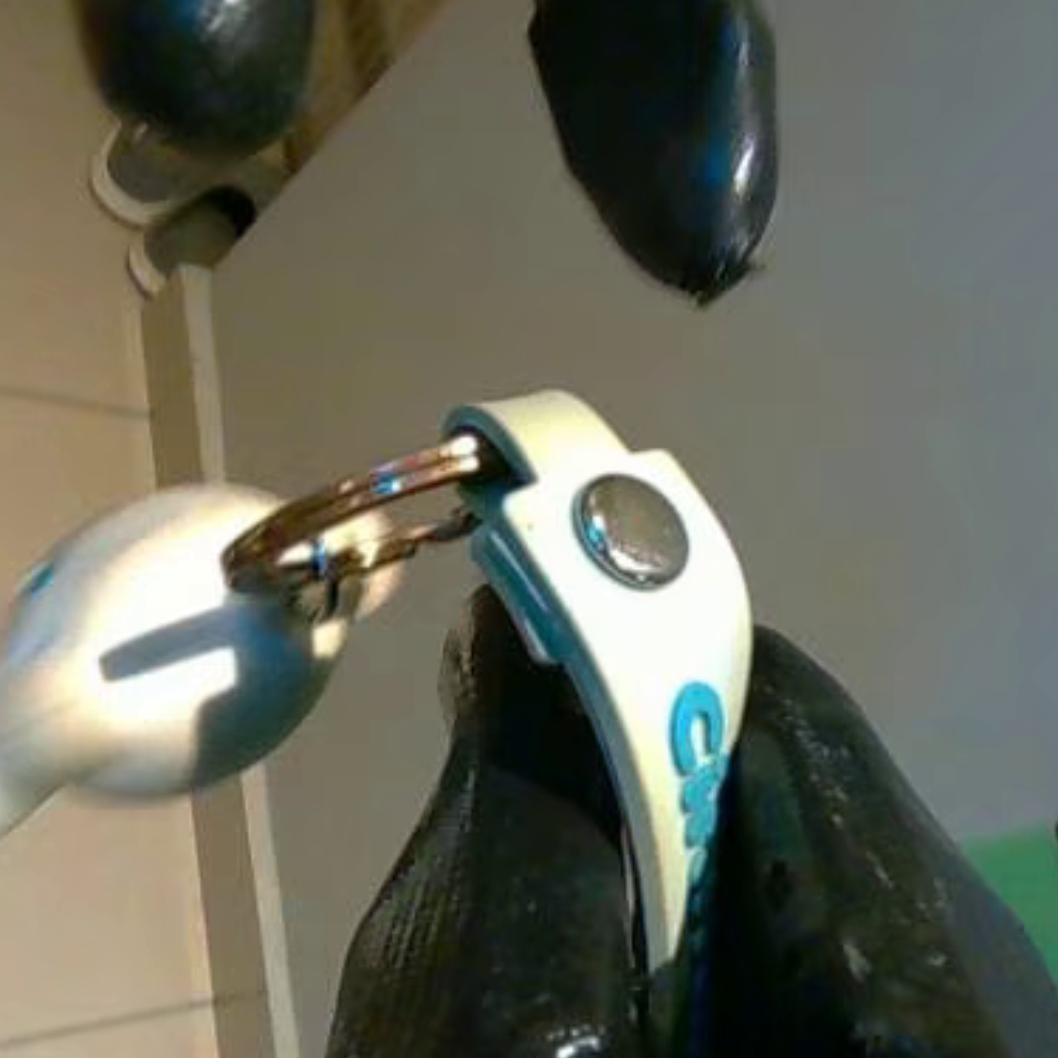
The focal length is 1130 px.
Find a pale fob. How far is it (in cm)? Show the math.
Location: (145, 681)
Edges: (21, 585), (170, 795)
Span in pixels = √((170 - 21)² + (795 - 585)²) = 257 px
Actual span ≈ 2.1 cm
Distance from the camera = focal length · actual span / span in pixels = 1130 · 2.1 / 257 = 9.2 cm
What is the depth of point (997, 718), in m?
0.482
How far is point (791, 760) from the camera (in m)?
0.070
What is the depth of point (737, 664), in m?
0.074
